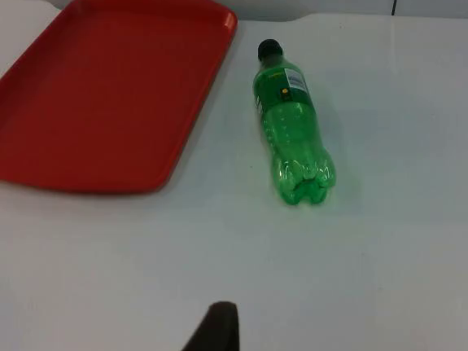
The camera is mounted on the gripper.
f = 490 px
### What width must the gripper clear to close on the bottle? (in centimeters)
roughly 5.5 centimeters

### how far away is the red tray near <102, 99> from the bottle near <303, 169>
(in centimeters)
roughly 28.6 centimeters

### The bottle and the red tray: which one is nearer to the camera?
the bottle

